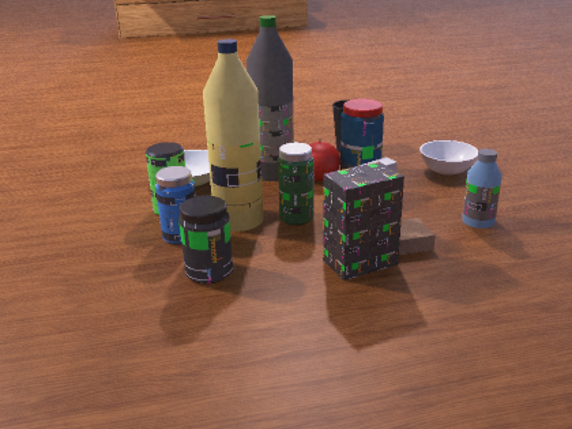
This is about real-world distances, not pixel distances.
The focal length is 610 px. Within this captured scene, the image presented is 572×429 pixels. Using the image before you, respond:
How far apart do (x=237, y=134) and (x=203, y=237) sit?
0.195m

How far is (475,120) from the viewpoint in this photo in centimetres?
152.7

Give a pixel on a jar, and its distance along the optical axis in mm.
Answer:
(361,132), 1165 mm

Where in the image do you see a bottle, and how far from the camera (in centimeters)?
[273,94], 115.1 centimeters

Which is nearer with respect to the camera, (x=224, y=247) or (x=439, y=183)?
(x=224, y=247)

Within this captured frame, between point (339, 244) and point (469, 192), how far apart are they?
0.276 m

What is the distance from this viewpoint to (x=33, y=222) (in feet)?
3.599

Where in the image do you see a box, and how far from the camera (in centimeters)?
(361, 219), 87.5 centimeters

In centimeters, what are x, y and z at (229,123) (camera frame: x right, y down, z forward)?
(-8.9, -14.3, 96.2)

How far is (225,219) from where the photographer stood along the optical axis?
881mm

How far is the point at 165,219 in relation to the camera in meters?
0.993

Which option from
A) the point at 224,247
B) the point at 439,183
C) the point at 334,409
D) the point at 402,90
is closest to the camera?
the point at 334,409

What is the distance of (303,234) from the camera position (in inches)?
40.74

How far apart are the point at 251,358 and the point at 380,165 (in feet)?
1.137

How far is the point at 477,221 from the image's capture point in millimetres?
1037

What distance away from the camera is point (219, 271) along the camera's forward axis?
35.48 inches

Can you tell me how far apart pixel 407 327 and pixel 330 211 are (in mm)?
201

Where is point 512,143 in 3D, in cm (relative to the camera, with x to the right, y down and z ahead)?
(50.9, -15.9, 138.3)

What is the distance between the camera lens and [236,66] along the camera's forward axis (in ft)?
3.112

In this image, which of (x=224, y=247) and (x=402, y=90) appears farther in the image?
(x=402, y=90)
